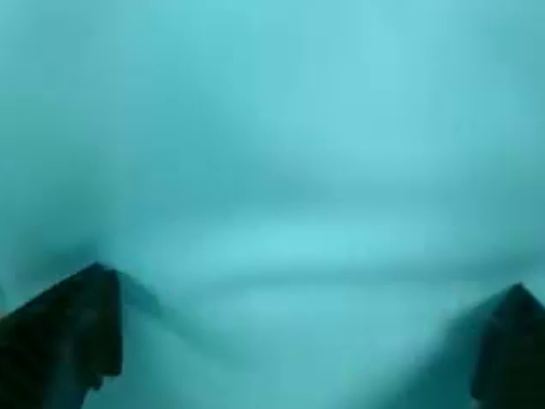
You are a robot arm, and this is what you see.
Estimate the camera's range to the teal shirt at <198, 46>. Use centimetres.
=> 12.3
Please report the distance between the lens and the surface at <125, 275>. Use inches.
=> 5.2
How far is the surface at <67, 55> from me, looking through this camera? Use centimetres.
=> 12.3
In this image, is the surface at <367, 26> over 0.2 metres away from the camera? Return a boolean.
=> False
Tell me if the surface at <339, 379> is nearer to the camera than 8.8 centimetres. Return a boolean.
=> False
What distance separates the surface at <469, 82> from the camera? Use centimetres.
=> 12.5
